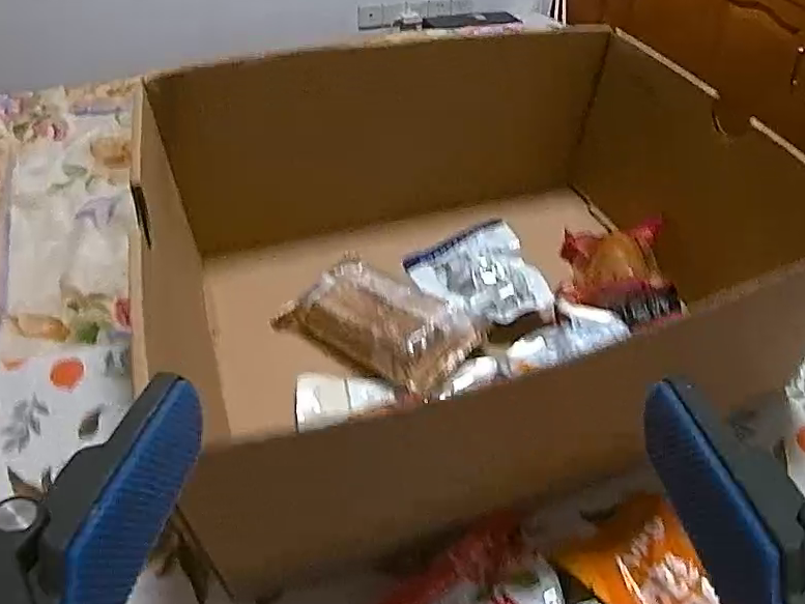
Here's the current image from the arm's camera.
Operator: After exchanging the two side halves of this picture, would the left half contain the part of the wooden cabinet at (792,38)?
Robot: yes
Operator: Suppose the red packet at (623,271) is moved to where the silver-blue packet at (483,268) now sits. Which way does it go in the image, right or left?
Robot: left
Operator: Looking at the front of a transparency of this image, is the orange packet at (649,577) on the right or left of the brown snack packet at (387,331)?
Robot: right
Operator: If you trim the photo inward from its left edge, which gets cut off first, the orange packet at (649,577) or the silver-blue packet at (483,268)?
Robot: the silver-blue packet
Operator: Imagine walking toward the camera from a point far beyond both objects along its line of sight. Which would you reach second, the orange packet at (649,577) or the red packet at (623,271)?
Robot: the orange packet
